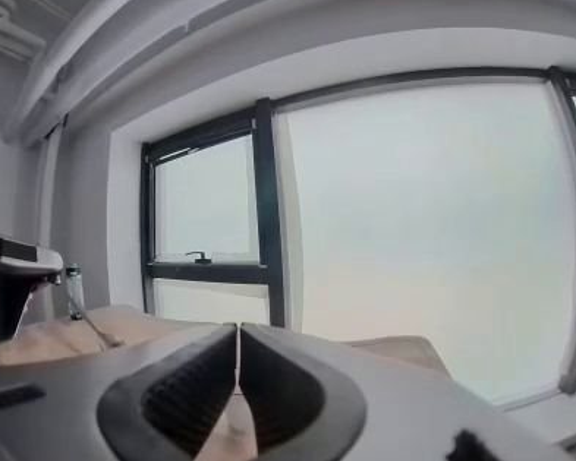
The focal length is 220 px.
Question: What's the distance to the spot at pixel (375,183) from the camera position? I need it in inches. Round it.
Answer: Approx. 40 inches

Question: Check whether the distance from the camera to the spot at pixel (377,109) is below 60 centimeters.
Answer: No

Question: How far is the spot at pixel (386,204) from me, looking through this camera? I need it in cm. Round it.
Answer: Approx. 101 centimeters

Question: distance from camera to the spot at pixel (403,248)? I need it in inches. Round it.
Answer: Approx. 39 inches

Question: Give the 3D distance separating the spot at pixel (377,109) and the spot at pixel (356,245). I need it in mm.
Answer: Approx. 675 millimeters

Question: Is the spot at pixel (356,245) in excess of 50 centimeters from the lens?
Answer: Yes

